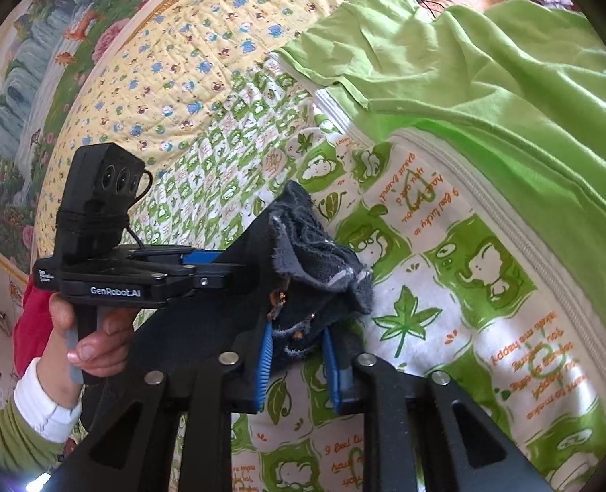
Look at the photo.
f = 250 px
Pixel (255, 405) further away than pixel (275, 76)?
no

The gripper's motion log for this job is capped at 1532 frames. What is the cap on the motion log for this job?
1532 frames

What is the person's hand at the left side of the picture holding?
It is holding a black gripper device with a camera-like unit on top.

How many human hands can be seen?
One hand

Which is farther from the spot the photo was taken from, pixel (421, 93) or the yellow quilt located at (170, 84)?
yellow quilt located at (170, 84)

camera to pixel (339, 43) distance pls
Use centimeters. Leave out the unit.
29.7

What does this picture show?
Hand-held black grippers are handling a dark piece of clothing on a bed covered with patterned bedding.

